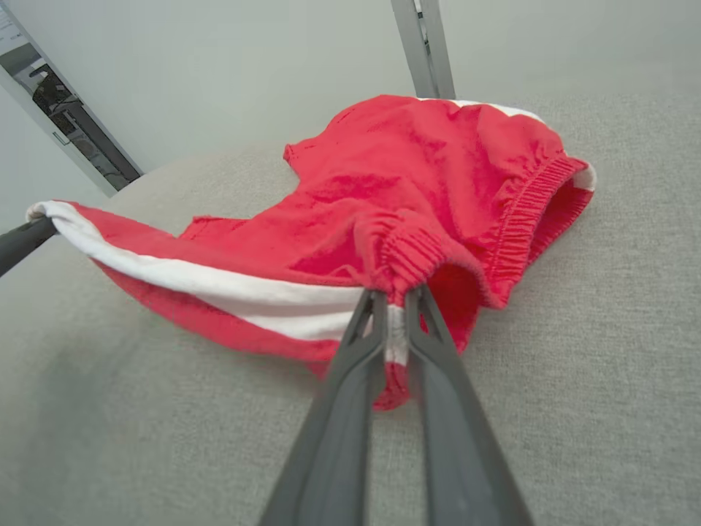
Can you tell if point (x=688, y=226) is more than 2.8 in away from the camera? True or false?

True

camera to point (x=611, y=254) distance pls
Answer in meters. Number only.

0.180

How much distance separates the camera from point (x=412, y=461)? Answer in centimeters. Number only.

15.9

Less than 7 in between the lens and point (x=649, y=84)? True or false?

False

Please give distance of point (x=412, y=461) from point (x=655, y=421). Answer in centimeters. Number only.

10.0

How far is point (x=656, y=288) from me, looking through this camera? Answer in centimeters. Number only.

15.9

